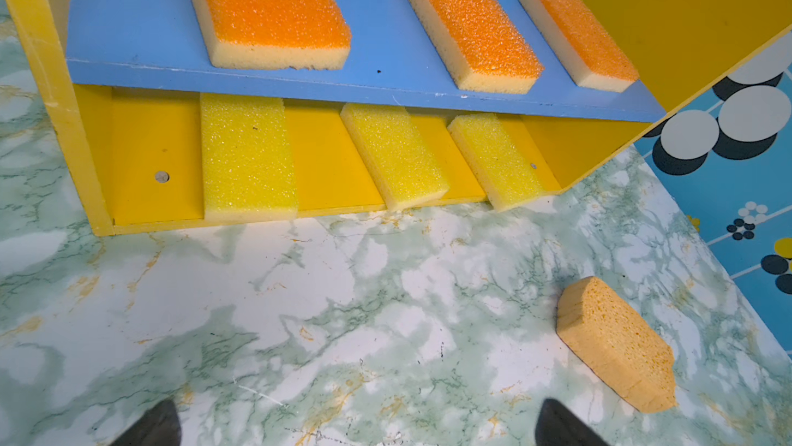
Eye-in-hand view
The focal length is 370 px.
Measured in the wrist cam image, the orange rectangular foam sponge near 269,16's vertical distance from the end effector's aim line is 8.7 cm up.
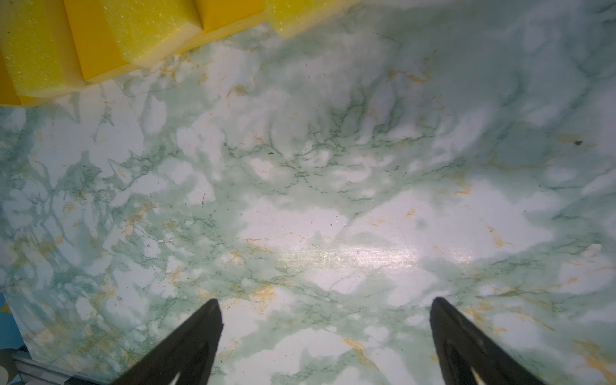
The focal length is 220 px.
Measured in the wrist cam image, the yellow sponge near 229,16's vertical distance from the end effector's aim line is 12.4 cm up.
